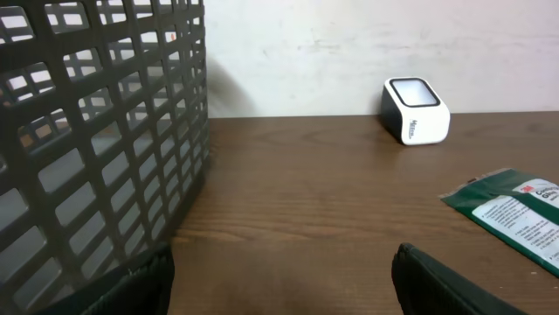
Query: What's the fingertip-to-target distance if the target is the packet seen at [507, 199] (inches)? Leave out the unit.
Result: 14.3
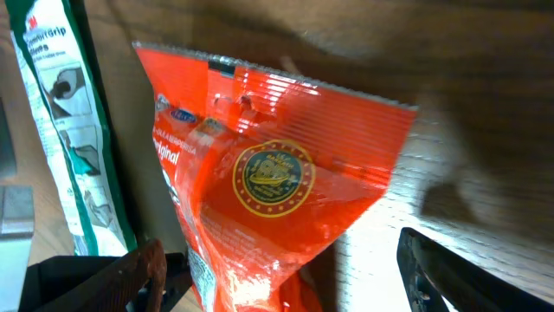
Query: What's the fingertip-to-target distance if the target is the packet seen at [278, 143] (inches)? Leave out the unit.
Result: 1.6
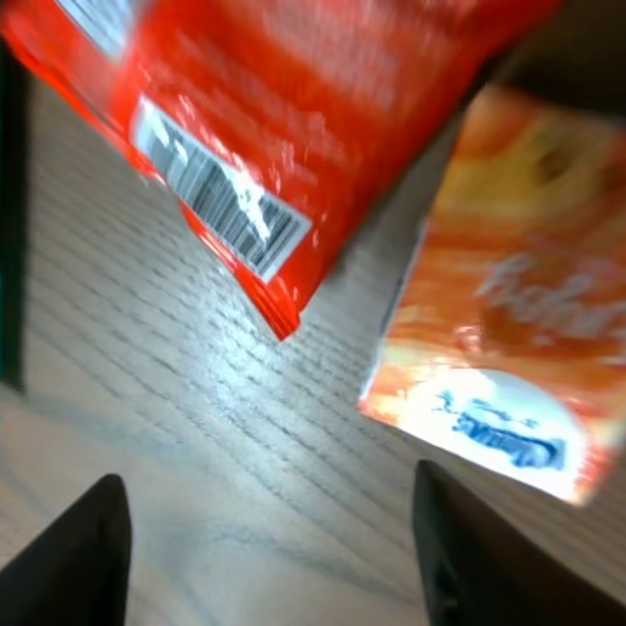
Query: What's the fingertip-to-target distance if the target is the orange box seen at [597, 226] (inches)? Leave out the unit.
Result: 3.3
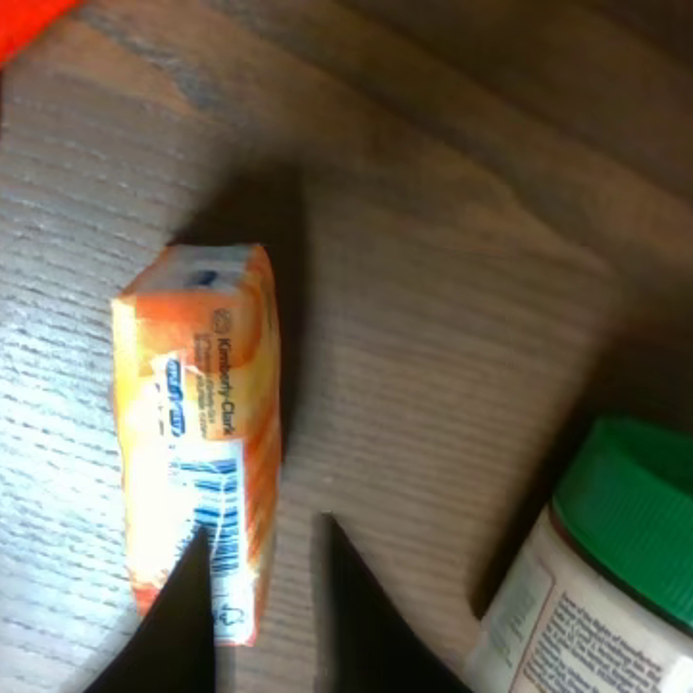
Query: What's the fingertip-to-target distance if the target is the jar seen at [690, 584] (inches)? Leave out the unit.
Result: 3.5
